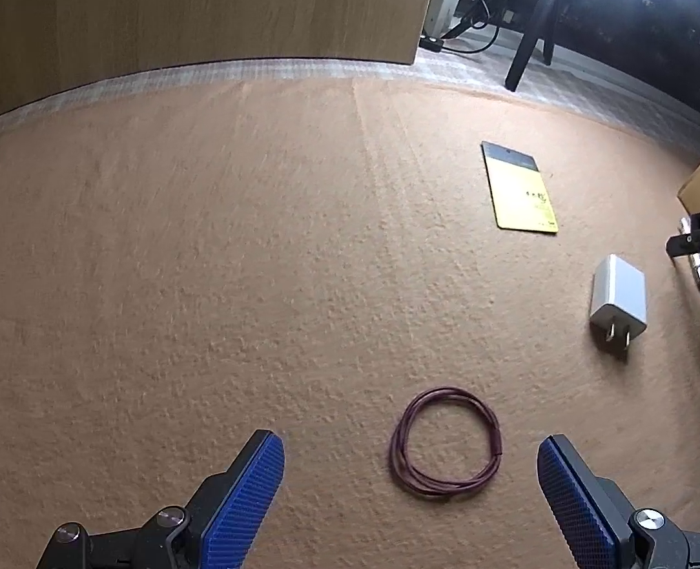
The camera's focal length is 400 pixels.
**Question:** Which of these two is further from the camera: the spot at x=409, y=305, the spot at x=193, y=509?
1: the spot at x=409, y=305
2: the spot at x=193, y=509
**Answer:** 1

**Question:** distance camera the spot at x=347, y=542
1: 5.7 in
2: 3.4 in
**Answer:** 1

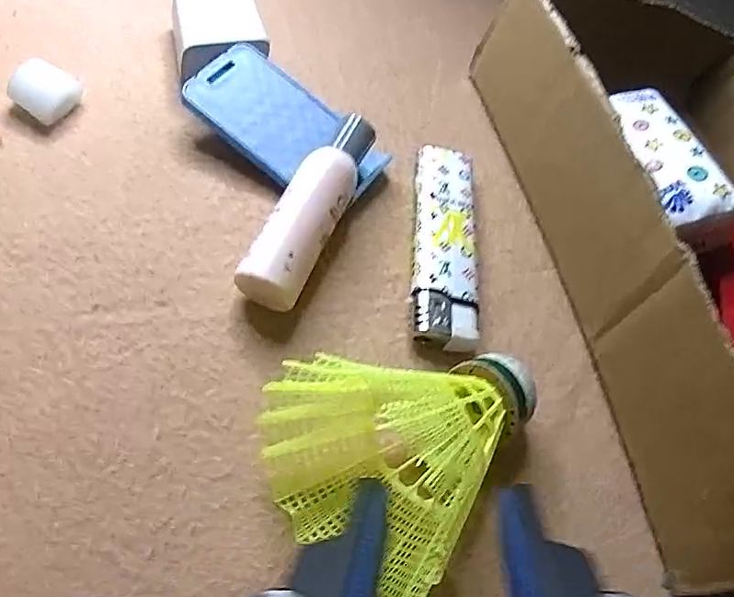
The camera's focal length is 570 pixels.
**Question:** Which of these two is further from the camera: the spot at x=351, y=38, the spot at x=544, y=60?
1: the spot at x=351, y=38
2: the spot at x=544, y=60
**Answer:** 1

**Question:** distance camera the spot at x=251, y=40
1: 4.9 in
2: 14.8 in
3: 8.6 in
4: 2.9 in
**Answer:** 3

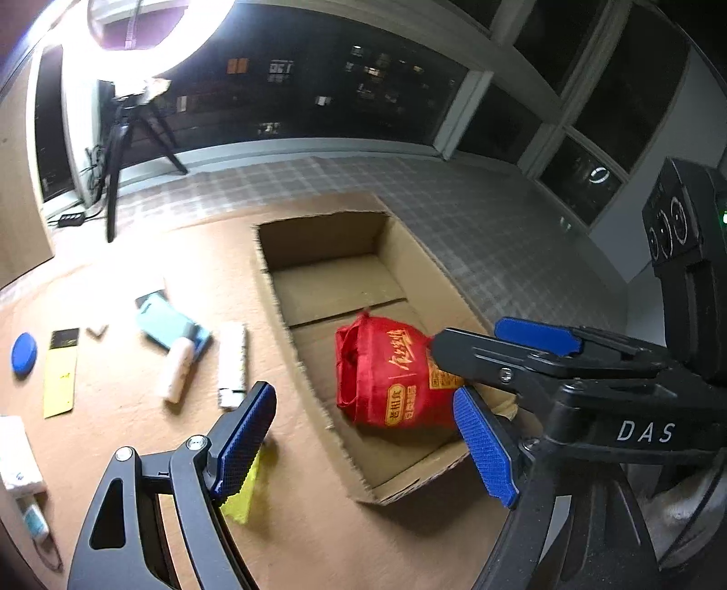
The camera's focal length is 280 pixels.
**Question:** Which of these two is further from the camera: the spot at x=251, y=285, the spot at x=242, y=138?
1: the spot at x=251, y=285
2: the spot at x=242, y=138
**Answer:** 2

**Question:** distance camera the spot at x=554, y=423
1: 4.0 in
2: 10.1 in
3: 6.4 in
4: 2.5 in
**Answer:** 4

